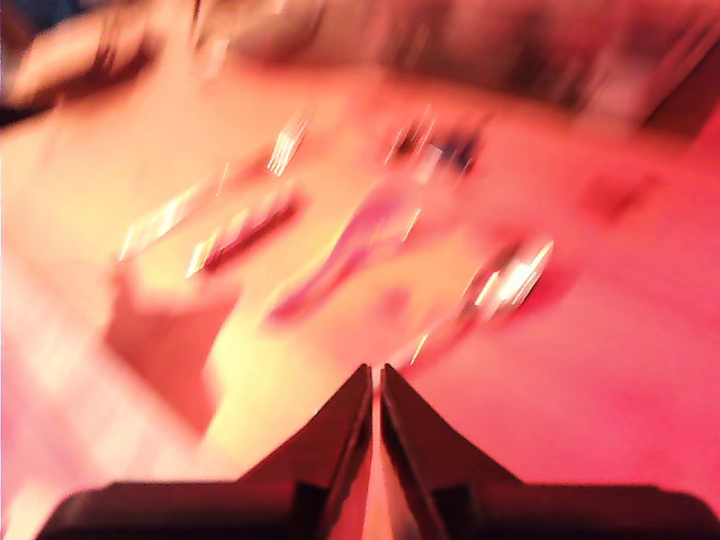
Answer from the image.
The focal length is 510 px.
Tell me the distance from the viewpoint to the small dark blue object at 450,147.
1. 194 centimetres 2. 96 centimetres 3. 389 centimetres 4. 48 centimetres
4
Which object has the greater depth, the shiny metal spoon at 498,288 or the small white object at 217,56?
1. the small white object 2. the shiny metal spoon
1
